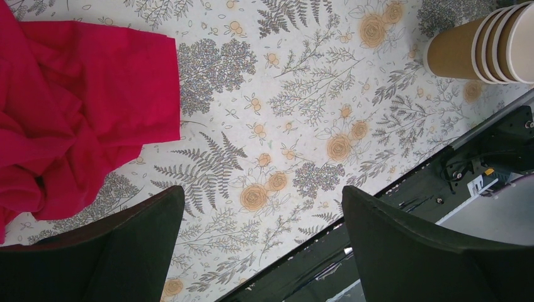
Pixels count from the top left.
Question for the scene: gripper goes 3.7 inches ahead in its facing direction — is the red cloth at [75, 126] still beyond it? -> yes
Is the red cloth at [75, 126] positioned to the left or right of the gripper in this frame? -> left
